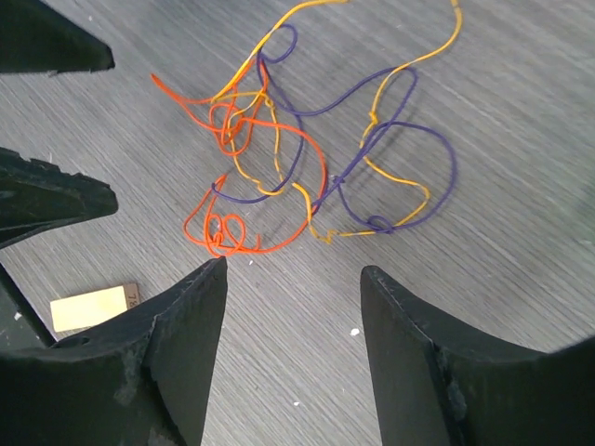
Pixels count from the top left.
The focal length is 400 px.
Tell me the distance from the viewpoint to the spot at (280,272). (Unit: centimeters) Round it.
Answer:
roughly 26 centimetres
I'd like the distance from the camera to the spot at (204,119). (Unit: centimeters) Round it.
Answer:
roughly 28 centimetres
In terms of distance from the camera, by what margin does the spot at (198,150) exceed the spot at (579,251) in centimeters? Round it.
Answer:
roughly 8 centimetres
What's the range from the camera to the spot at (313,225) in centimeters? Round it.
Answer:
roughly 25 centimetres
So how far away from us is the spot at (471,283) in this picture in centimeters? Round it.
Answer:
roughly 22 centimetres
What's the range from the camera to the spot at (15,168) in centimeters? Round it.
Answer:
roughly 13 centimetres
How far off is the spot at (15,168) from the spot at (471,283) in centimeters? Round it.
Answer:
roughly 22 centimetres
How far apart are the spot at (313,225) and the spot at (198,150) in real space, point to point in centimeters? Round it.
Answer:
roughly 10 centimetres
